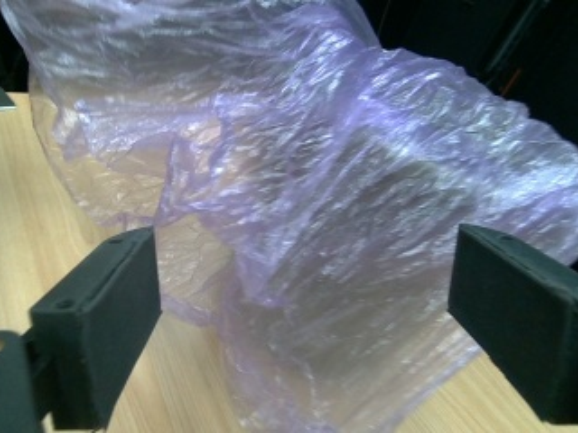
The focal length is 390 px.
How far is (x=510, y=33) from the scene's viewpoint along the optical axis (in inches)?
71.58

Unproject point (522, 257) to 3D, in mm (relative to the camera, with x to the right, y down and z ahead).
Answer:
(48, 8, 82)

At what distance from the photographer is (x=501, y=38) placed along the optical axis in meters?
1.839

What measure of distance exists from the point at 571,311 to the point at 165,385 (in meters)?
0.247

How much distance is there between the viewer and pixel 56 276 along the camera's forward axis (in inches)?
11.27

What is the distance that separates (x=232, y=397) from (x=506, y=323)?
0.734 feet

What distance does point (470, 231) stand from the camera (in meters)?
0.095

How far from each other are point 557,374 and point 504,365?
14mm

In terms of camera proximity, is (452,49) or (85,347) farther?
(452,49)

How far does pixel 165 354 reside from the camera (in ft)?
0.887

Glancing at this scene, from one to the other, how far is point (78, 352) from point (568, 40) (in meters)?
2.087

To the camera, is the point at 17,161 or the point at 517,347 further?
the point at 17,161

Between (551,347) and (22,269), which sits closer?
(551,347)

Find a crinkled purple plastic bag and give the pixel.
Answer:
[322,181]

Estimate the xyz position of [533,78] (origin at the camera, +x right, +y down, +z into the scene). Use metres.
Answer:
(1.069, -0.605, 1.761)

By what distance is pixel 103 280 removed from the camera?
0.230 feet

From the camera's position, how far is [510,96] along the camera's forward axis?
1880 mm

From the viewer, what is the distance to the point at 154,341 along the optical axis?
0.274 meters
